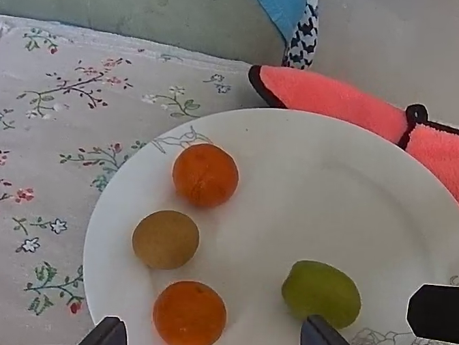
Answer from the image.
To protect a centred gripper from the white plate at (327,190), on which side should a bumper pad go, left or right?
Right

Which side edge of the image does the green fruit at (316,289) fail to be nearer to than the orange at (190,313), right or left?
Left

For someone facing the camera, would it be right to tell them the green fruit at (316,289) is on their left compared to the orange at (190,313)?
Yes

